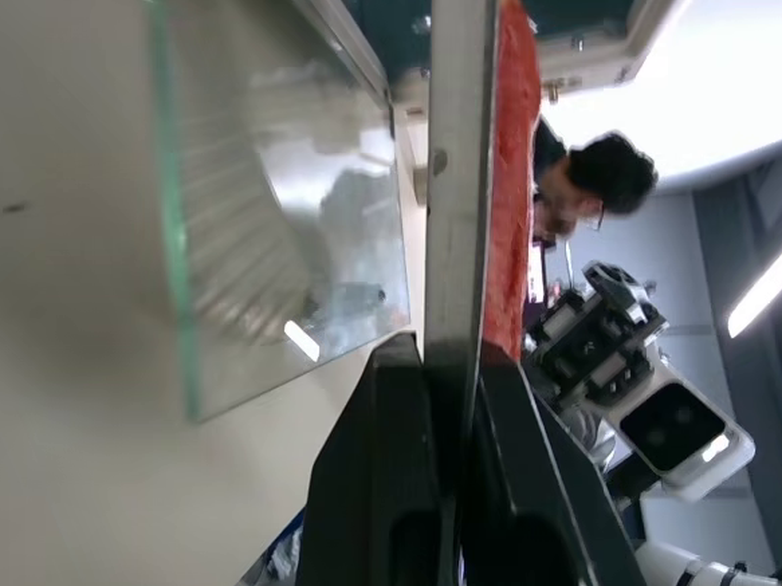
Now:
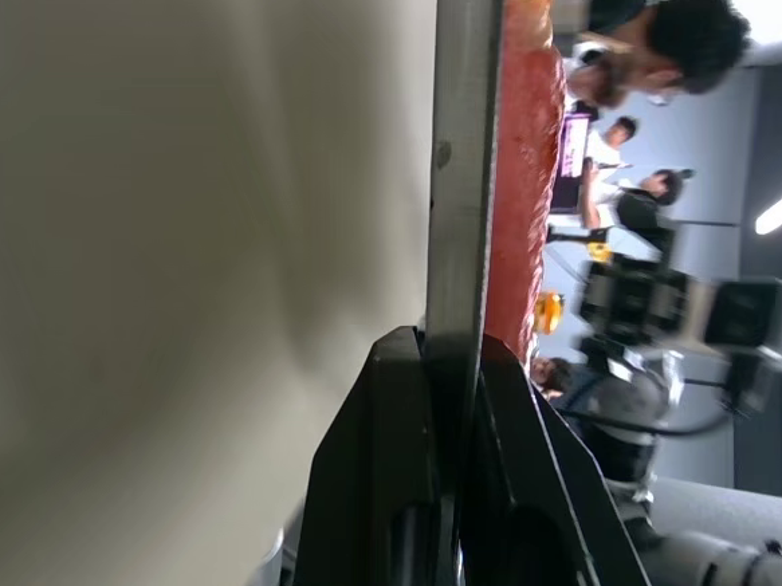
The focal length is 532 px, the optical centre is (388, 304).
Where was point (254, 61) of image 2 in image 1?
[271, 202]
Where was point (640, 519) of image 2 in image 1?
hidden
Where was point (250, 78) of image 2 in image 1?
[269, 211]
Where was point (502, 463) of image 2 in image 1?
on the gripper
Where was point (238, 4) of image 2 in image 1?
[262, 174]
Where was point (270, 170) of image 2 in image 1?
[282, 262]
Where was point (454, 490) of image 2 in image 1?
on the gripper
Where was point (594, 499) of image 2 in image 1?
on the gripper
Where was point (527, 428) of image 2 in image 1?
on the gripper
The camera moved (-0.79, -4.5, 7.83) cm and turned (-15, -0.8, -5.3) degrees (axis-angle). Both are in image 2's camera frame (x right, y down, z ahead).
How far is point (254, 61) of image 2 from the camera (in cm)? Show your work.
Same point in image 1: (271, 202)
Lens distortion: small
Without the rotation = (271, 202) rotated by (15, 0.8, 5.3) degrees = (286, 35)
Shift in x = 286 - 254 = 32 px
Pixels from centre = 286 - 388 = -102 px
Depth = (focal length · move right - pixels from centre · move ahead) / shift = (532 · (-0.79) - (-102) · 7.83) / 32 = (-420.28 - (-798.66)) / 32 = 378.38 / 32 = 11.8 cm
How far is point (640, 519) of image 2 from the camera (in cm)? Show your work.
Same point in image 1: hidden, so can't triangulate
Depth by eye ≈ 37.5 cm
